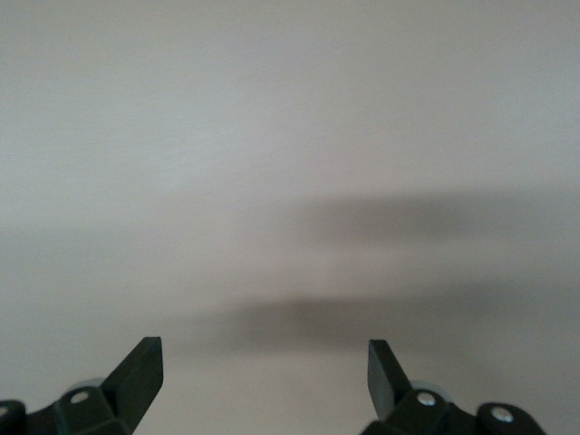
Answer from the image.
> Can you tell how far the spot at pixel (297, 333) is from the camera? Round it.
About 0.23 m
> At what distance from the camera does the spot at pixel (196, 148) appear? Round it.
About 0.22 m
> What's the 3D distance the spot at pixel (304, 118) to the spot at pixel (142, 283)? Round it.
About 0.15 m
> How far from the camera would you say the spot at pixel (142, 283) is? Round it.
About 0.24 m
